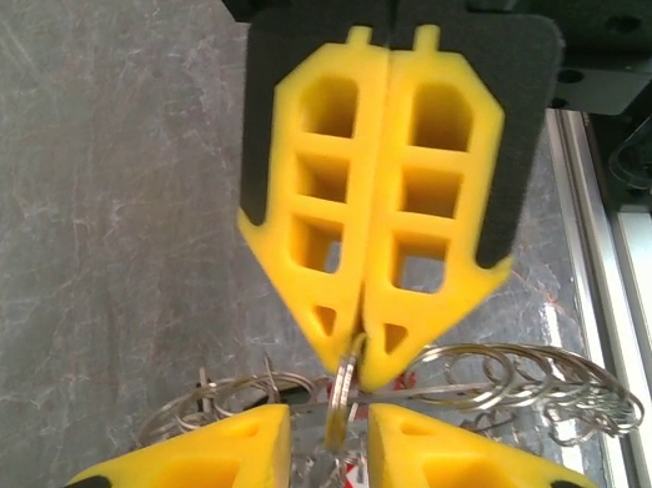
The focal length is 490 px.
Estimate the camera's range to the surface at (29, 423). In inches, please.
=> Estimated at 12.0 inches.
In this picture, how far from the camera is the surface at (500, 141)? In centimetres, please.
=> It's 7.8 centimetres away.
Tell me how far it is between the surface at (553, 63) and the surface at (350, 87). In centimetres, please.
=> About 3.2 centimetres.
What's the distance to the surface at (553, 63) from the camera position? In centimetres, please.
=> Close to 7.4 centimetres.
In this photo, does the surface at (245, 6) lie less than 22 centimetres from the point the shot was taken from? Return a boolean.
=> true
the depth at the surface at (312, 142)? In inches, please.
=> I'd say 3.4 inches.
